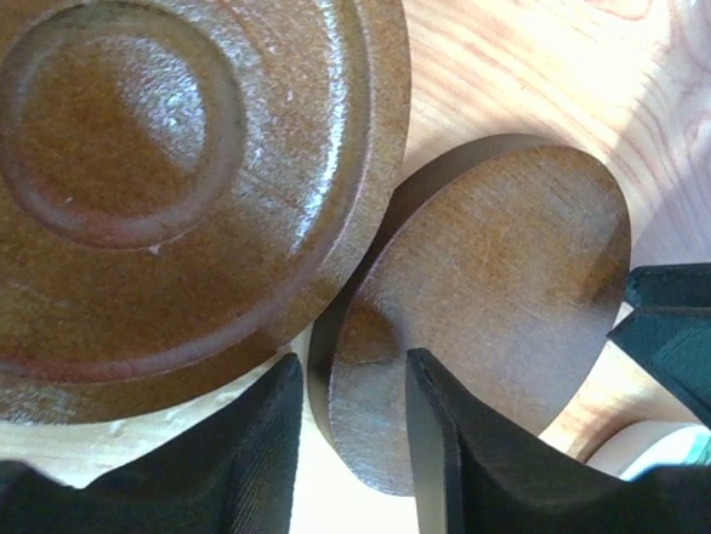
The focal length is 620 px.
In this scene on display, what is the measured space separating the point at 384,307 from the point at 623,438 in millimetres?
168

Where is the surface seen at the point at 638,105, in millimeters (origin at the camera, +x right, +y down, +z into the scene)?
(84, -48, 183)

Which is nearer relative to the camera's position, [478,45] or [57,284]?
[57,284]

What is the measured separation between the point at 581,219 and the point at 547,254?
0.014 m

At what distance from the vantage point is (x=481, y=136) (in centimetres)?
15.5

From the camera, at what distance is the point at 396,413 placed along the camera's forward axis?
0.162 metres

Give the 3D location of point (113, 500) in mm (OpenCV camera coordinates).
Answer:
(-16, 16, 41)

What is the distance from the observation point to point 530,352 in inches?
7.17

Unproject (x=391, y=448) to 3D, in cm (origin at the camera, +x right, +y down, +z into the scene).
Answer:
(1.0, 4.9, 16.6)

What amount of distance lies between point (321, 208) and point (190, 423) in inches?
2.32

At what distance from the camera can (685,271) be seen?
8.05 inches

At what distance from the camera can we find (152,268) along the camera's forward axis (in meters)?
0.112

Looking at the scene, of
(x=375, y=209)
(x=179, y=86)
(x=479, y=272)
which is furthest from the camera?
(x=479, y=272)

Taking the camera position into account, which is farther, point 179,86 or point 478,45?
point 478,45

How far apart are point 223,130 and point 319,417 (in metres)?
0.078

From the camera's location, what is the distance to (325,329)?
0.144 meters

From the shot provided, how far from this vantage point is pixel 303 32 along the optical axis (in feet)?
0.359

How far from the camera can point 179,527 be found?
0.152 feet

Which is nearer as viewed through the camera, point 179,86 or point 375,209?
point 179,86

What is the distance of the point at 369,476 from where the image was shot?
16.6 centimetres

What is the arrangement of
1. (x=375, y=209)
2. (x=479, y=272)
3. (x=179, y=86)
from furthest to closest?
1. (x=479, y=272)
2. (x=375, y=209)
3. (x=179, y=86)

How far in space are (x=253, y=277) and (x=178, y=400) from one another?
29mm

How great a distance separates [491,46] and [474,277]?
55 millimetres
